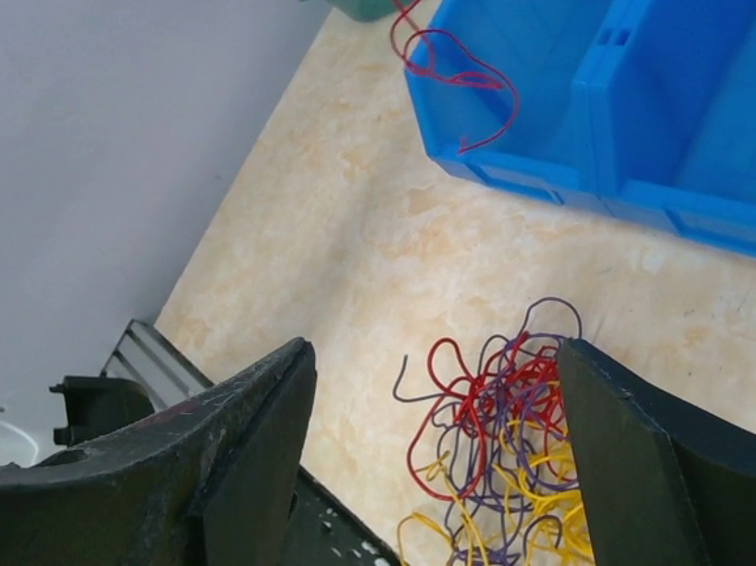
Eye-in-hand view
range to the blue bin @ (744,81) from gripper tips:
32.2 cm.
